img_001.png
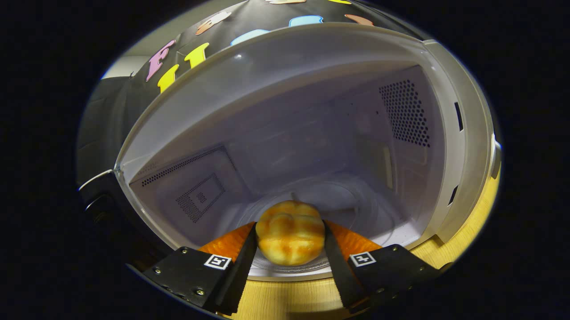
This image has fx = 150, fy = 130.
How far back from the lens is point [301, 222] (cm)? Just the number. 11.4
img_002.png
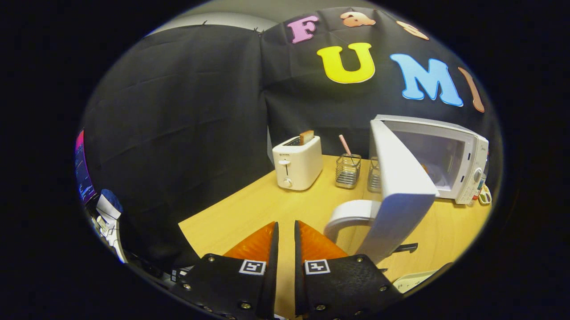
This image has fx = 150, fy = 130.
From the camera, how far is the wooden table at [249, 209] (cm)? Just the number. 42.2
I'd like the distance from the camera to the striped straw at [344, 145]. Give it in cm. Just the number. 50.4
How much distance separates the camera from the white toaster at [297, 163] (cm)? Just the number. 42.8
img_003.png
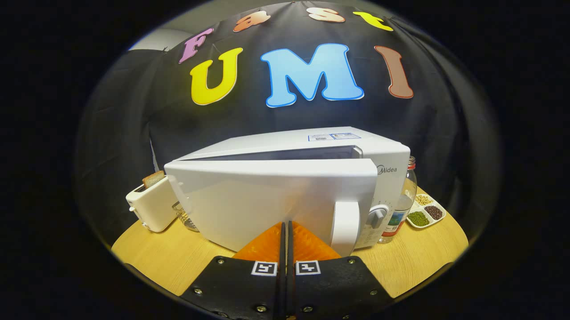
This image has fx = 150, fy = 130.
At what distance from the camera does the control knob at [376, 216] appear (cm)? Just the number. 16.9
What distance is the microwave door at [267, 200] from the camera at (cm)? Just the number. 13.7
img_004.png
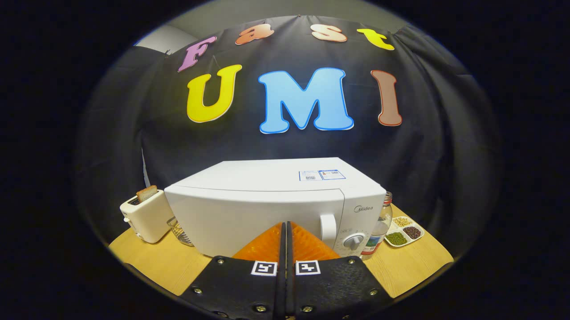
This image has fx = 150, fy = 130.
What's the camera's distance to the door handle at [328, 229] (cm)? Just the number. 16.9
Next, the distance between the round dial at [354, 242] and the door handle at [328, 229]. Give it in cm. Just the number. 9.0
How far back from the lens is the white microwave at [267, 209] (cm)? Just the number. 18.3
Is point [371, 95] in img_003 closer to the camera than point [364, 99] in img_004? Yes
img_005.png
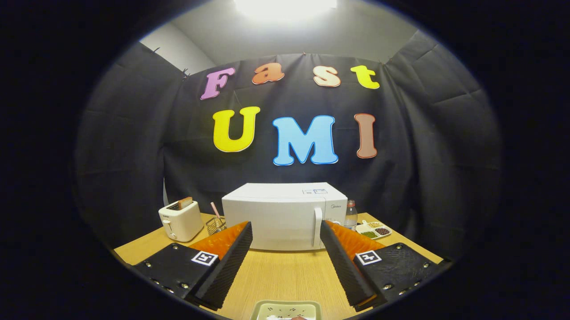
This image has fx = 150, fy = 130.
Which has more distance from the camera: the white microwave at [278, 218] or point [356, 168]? point [356, 168]
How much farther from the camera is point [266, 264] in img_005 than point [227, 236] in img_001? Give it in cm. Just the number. 25.9
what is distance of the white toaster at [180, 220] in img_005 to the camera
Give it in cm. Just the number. 39.9
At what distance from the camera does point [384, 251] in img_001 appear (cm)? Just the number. 6.1
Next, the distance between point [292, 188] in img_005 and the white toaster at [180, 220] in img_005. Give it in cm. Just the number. 47.3
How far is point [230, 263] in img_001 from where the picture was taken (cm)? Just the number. 6.1
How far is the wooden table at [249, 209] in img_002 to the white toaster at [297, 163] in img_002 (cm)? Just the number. 21.9
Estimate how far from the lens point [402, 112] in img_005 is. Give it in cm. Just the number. 68.3
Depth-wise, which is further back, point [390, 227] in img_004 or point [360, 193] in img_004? point [390, 227] in img_004
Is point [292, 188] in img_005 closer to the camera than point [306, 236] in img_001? No
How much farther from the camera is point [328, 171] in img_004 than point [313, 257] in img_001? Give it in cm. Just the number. 18.7
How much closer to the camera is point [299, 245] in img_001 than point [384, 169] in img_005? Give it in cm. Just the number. 63.4
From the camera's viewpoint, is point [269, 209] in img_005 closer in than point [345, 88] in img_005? Yes
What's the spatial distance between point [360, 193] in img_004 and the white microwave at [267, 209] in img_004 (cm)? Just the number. 12.9
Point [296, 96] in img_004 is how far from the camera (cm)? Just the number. 48.9
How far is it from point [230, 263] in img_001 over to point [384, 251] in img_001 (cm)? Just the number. 9.5
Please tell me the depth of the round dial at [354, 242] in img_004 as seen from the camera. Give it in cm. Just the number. 20.1
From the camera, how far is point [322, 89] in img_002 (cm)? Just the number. 65.9
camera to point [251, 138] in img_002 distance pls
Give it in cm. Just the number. 85.9
